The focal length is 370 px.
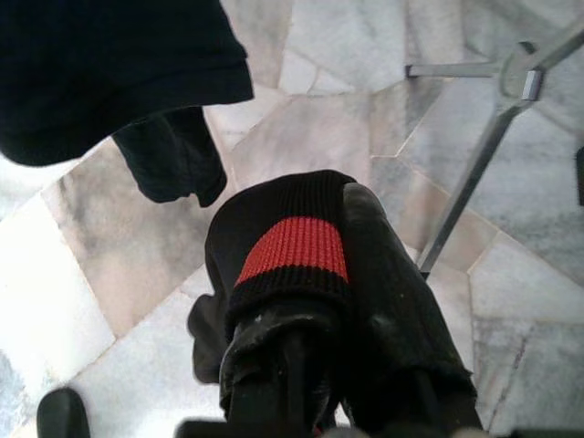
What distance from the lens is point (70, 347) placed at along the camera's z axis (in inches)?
24.71

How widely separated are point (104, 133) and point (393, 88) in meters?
0.723

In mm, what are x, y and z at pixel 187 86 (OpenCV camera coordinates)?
(-58, -73, 209)

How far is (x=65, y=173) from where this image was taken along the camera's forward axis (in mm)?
705

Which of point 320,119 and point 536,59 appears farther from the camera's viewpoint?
point 320,119

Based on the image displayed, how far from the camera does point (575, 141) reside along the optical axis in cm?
80.1

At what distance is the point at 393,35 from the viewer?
2.739 feet

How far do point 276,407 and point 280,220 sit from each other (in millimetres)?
33

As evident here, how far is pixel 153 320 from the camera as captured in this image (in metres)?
0.646

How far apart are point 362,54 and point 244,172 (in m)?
0.380

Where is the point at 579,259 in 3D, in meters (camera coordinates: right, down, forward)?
(0.575, 0.091, 0.728)

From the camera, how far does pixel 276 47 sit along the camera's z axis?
2.637ft

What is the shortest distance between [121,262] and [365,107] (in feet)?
1.883

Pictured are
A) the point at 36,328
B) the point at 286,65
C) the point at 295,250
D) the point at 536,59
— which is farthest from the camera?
the point at 286,65

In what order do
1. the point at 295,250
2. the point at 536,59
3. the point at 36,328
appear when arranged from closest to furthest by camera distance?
the point at 295,250
the point at 536,59
the point at 36,328

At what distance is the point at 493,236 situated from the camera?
0.732m

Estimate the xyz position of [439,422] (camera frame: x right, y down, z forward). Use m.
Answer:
(0.026, 0.036, 0.063)

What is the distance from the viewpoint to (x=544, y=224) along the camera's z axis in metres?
0.745

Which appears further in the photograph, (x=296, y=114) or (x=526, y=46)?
(x=296, y=114)

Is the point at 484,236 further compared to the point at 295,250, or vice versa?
the point at 484,236

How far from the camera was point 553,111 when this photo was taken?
817 millimetres

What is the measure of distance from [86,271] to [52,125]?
563 millimetres

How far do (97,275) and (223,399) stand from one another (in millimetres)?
679
